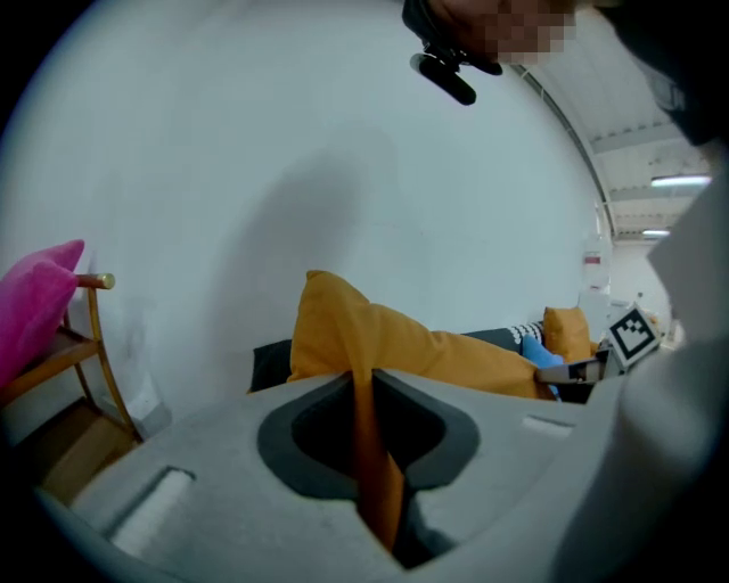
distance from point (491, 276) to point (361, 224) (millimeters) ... 460
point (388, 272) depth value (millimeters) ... 412
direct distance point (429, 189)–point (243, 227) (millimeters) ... 473
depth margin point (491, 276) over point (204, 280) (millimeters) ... 198
